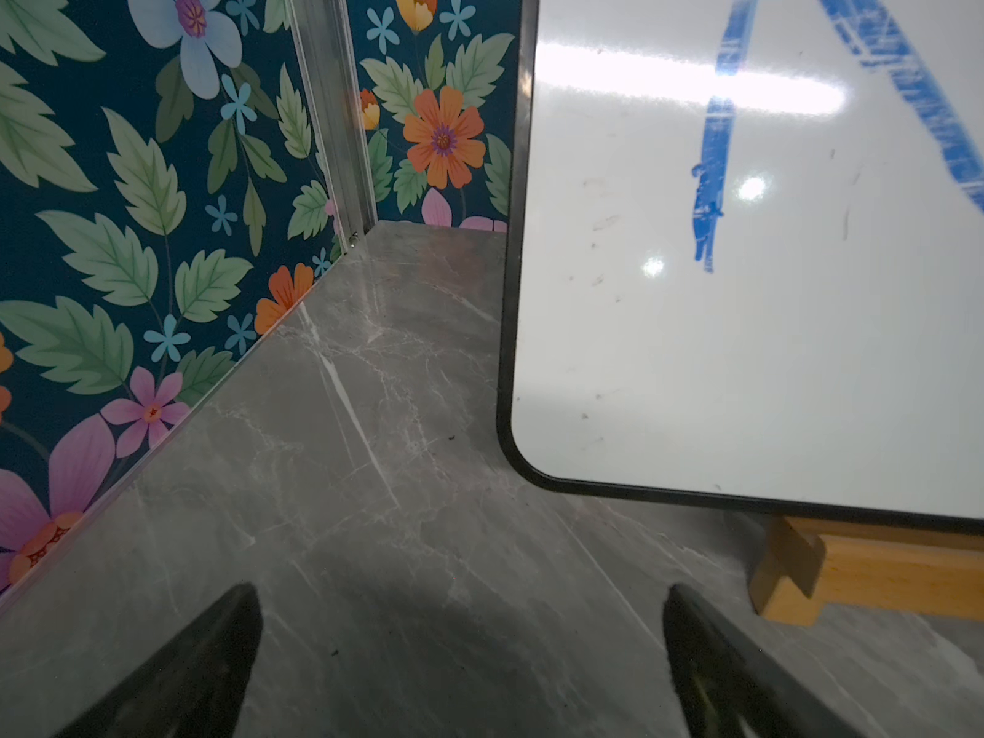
how much distance between gripper fingers and the wooden stand @ [918, 580]
=> roughly 13.6 cm
